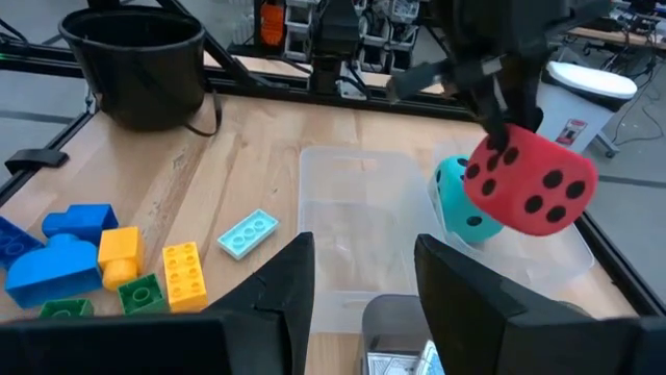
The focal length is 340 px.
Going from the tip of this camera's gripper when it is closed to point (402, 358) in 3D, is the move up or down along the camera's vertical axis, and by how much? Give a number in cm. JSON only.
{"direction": "down", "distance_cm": 12.6}

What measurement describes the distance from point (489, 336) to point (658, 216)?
2776 mm

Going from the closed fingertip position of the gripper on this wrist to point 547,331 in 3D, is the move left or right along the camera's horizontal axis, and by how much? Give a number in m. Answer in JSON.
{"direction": "right", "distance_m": 0.021}

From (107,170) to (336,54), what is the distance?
39.9cm

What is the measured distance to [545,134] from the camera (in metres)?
1.984

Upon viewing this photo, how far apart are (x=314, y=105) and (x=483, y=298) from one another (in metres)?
0.601

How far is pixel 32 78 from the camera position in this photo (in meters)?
2.070

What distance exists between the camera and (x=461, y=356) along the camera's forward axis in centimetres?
7.4

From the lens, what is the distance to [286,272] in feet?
0.248

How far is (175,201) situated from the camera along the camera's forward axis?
0.406 metres

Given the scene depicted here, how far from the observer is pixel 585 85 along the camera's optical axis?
176.0 centimetres

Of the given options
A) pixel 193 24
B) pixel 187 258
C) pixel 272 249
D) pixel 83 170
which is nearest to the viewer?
pixel 187 258

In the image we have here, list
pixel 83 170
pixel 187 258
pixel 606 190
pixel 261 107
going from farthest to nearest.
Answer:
1. pixel 606 190
2. pixel 261 107
3. pixel 83 170
4. pixel 187 258

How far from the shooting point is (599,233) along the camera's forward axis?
460 millimetres

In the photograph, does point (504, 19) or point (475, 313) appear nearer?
point (475, 313)

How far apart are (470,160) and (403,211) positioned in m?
0.137

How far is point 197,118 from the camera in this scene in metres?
0.544

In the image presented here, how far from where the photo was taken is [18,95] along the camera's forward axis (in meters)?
1.923

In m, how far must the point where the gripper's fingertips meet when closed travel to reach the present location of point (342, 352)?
0.231

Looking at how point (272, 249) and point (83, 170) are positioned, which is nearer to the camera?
point (272, 249)

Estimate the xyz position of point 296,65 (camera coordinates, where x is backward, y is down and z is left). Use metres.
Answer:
(-0.716, -0.266, 0.083)

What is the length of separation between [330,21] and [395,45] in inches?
71.57

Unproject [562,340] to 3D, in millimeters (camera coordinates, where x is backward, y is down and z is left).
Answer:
(-46, 21, -32)

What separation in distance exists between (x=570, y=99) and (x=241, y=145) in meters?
1.979

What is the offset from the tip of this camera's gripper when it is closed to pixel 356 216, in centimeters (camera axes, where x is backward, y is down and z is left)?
(-32.4, 1.6, -1.7)

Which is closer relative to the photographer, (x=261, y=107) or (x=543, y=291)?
(x=543, y=291)

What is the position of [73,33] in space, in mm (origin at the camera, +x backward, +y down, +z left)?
(-438, -206, 346)
